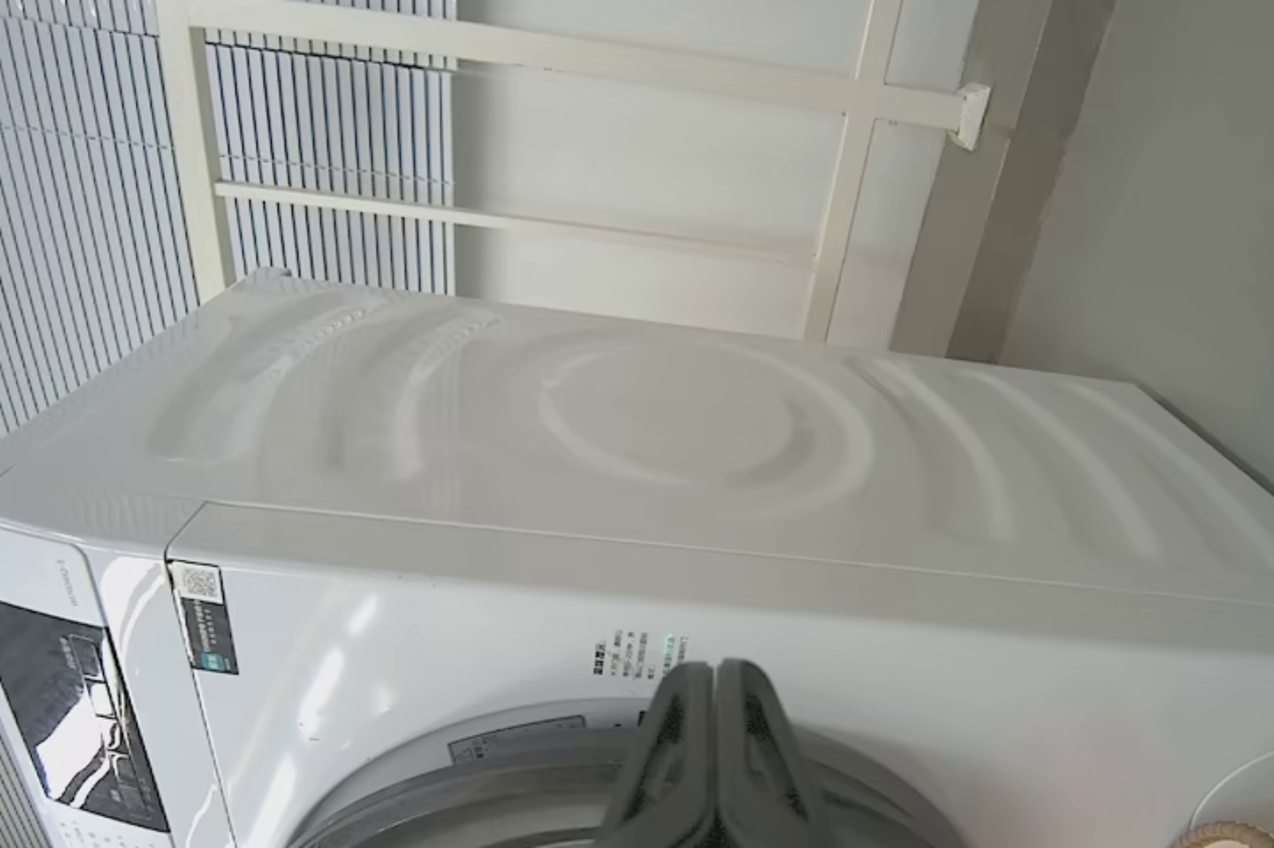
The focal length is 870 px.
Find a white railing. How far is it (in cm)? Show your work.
Location: (198, 11)
Edges: (172, 126), (979, 126)
Span in the image = 979 - 172 = 807 px
Actual span ≈ 92.9 cm
Distance from the camera = focal length * actual span / span in the image = 870 * 92.9 / 807 = 100.2 cm
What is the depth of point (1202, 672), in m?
0.424
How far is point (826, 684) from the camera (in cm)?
42.8
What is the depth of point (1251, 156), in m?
0.642
